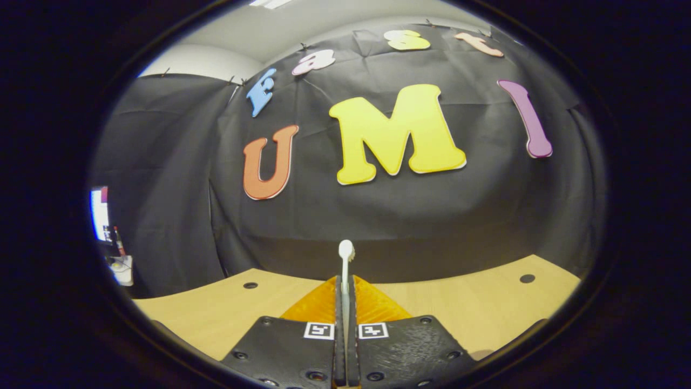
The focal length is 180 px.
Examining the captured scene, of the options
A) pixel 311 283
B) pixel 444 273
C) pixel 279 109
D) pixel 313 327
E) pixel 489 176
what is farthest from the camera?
pixel 279 109

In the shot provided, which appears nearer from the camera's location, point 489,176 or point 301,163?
point 489,176

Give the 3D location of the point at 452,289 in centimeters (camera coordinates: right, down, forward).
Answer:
(28.3, 27.4, 33.9)

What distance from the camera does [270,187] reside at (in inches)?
23.75

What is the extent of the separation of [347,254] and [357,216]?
0.319 metres

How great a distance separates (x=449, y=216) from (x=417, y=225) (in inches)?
3.56

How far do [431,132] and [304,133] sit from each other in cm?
42.2

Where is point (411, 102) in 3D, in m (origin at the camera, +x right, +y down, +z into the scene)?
(0.188, -0.320, 0.406)

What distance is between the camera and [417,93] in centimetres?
39.6

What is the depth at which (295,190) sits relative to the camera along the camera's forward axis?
559 millimetres

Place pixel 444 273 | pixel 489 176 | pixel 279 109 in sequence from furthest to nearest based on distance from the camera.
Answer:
pixel 279 109, pixel 444 273, pixel 489 176

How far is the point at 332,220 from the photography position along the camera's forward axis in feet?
1.642

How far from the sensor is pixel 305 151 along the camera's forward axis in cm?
55.4

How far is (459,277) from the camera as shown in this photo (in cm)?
39.0

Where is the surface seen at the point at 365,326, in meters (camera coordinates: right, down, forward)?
(0.009, 0.070, 0.062)

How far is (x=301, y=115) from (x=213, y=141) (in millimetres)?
678

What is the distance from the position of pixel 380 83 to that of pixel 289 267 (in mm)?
825

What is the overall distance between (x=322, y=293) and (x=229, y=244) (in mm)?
892

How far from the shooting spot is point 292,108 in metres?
0.597

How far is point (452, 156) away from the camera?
0.369 m

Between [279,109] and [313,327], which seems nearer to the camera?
[313,327]

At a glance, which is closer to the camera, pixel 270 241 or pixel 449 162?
pixel 449 162

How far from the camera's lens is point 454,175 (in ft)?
1.214
